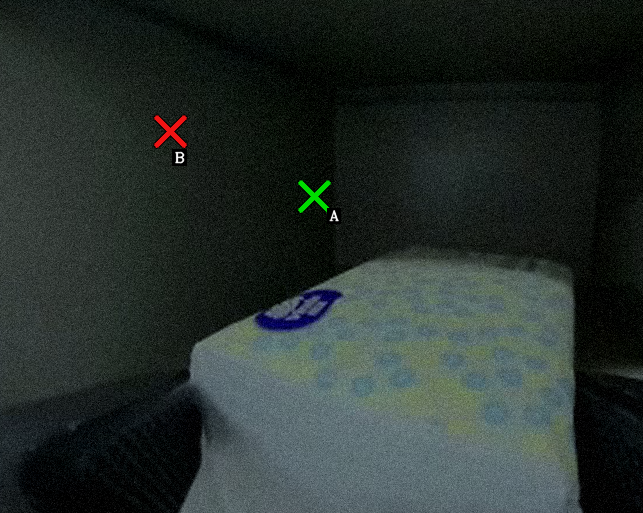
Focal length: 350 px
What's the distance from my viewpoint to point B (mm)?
about 196 millimeters
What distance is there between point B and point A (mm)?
about 172 millimeters
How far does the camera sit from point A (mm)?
about 345 millimeters
